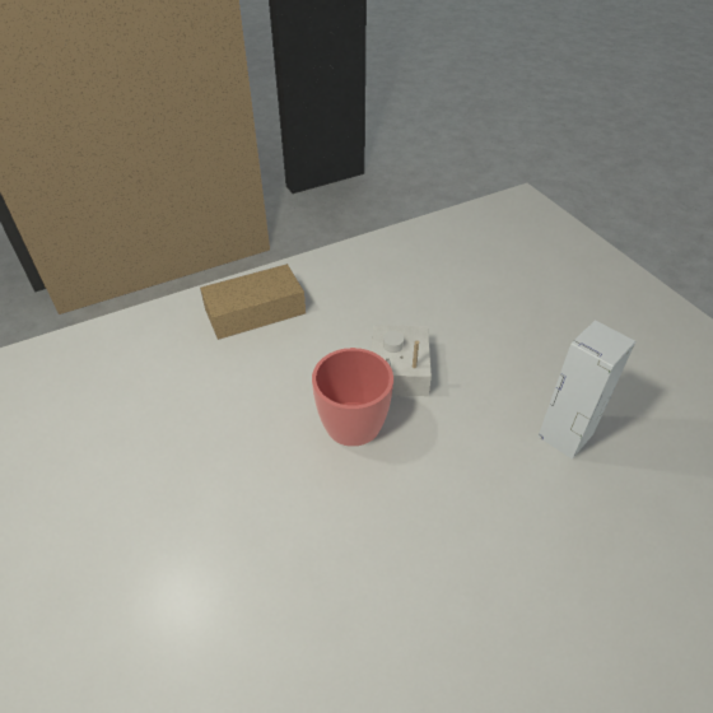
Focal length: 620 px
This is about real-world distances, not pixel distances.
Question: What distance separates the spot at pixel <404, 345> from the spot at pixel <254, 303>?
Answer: 221 mm

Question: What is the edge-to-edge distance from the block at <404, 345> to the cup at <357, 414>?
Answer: 9 mm

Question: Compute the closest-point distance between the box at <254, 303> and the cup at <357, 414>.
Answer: 169 mm

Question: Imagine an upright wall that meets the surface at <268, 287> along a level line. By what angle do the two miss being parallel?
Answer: 90°

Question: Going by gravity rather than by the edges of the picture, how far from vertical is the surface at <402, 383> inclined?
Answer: 0°

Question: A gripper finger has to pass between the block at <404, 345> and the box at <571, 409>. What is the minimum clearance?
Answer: 145 mm

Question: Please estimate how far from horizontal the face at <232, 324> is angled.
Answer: 90°

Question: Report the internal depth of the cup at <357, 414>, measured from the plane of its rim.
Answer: 84 mm

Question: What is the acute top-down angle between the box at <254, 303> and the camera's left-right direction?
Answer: 24°

